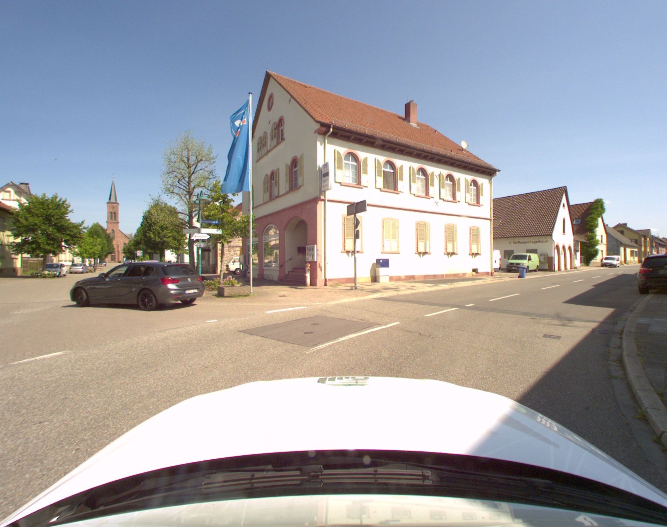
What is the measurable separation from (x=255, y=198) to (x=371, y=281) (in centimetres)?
1200

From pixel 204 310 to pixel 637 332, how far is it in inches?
409

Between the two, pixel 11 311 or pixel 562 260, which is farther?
pixel 562 260

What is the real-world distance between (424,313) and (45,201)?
41.1 meters

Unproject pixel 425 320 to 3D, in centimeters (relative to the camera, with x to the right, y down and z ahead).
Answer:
(232, 141, 793)

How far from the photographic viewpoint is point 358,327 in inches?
290

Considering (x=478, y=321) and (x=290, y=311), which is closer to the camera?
(x=478, y=321)

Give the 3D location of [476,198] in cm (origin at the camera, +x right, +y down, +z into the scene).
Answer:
(1105, -494, 2420)

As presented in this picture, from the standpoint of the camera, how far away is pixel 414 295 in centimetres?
1368

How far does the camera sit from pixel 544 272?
1261 inches

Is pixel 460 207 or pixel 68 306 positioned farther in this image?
pixel 460 207

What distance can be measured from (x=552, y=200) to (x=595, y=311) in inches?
1363

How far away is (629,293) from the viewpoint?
1360 centimetres

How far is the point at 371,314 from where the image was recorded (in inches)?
356

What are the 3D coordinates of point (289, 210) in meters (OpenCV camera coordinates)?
(-2.70, -3.24, 19.58)

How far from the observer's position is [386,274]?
18533 mm

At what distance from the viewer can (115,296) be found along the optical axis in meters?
9.61

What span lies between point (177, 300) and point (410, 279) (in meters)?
14.4

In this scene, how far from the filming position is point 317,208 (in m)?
16.7

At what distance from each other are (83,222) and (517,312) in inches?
1710

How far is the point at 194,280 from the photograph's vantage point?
9.86 m

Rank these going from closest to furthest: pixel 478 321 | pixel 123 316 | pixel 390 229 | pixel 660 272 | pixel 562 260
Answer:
pixel 478 321
pixel 123 316
pixel 660 272
pixel 390 229
pixel 562 260

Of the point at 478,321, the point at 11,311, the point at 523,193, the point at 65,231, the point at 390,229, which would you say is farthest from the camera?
the point at 523,193
